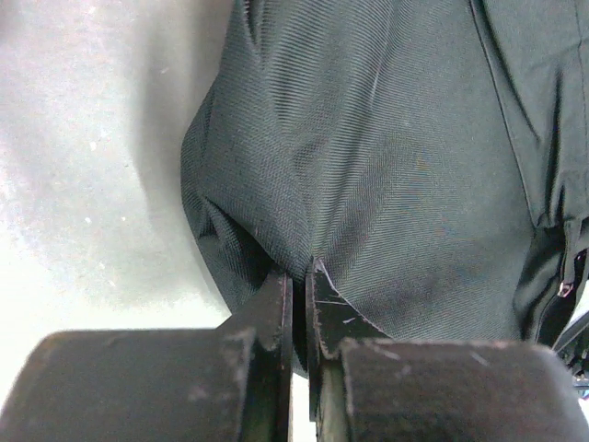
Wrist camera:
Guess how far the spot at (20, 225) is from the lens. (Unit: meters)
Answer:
0.124 m
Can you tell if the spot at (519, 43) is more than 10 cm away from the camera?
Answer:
Yep
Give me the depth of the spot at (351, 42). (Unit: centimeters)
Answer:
16.5 cm
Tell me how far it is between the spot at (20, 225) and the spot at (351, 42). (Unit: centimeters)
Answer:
15.3 cm
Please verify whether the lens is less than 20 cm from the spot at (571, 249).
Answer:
Nope
